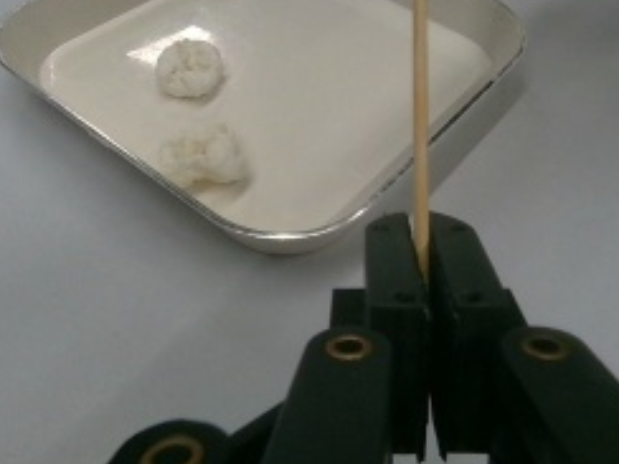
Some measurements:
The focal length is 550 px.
camera range to the square metal tray at x=239, y=226 = 147 mm
